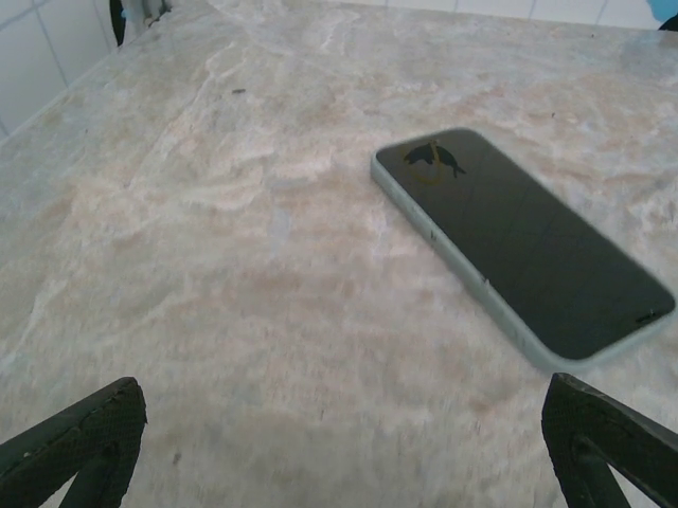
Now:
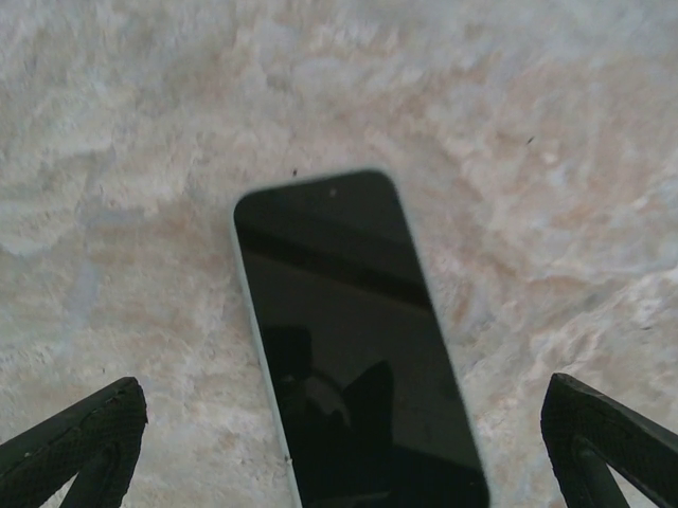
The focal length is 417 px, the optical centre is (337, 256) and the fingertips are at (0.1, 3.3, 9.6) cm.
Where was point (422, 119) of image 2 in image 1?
[474, 115]
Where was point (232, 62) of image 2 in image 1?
[338, 108]
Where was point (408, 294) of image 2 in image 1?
[526, 190]
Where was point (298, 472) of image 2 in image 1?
[498, 286]
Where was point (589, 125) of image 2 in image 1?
[588, 103]
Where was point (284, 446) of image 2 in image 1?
[477, 278]
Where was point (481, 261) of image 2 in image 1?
[560, 173]
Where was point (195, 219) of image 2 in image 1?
[345, 177]
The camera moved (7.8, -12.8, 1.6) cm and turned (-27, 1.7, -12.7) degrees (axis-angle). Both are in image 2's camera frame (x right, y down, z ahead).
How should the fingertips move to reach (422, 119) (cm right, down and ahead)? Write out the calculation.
Same point in image 1: (474, 115)
Lens distortion: small
With the camera's turn undone = (474, 115) rotated by (27, -1.7, 12.7) degrees = (564, -114)
Shift in y = -114 − 119 = -233 px
Pixels from centre = -114 − 256 = -370 px
Depth = (focal length × move down − pixels from centre × move ahead) / shift = (417 × (-12.8) − (-370) × 1.6) / (-233) = (-5337.6 − (-592)) / (-233) = -4745.6 / (-233) = 20.4 cm
Right of the camera = (x − centre x) × depth / focal length = (422 − 337) × 20.4 / 417 = 4.2 cm
Down from the camera = (y − centre y) × depth / focal length = (119 − 256) × 20.4 / 417 = -6.7 cm
Offset = (right, down, depth) − fingertips = (4.2, -6.7, 20.4) − (0.1, 3.3, 9.6) = (4.1, -10.0, 10.8) cm
Between the fingers? no
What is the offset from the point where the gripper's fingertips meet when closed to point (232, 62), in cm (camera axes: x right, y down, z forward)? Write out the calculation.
Same point in image 1: (338, 108)
Lens distortion: small
With the camera's turn undone = (338, 108) rotated by (27, -1.7, 12.7) degrees = (395, -177)
Shift in y = -177 − 62 = -239 px
Pixels from centre = -177 − 256 = -433 px
Depth = (focal length × move down − pixels from centre × move ahead) / shift = (417 × (-12.8) − (-433) × 1.6) / (-239) = (-5337.6 − (-692.8)) / (-239) = -4644.8 / (-239) = 19.4 cm
Right of the camera = (x − centre x) × depth / focal length = (232 − 337) × 19.4 / 417 = -4.9 cm
Down from the camera = (y − centre y) × depth / focal length = (62 − 256) × 19.4 / 417 = -9.0 cm
Offset = (right, down, depth) − fingertips = (-4.9, -9.0, 19.4) − (0.1, 3.3, 9.6) = (-5.0, -12.3, 9.8) cm
Between the fingers? no
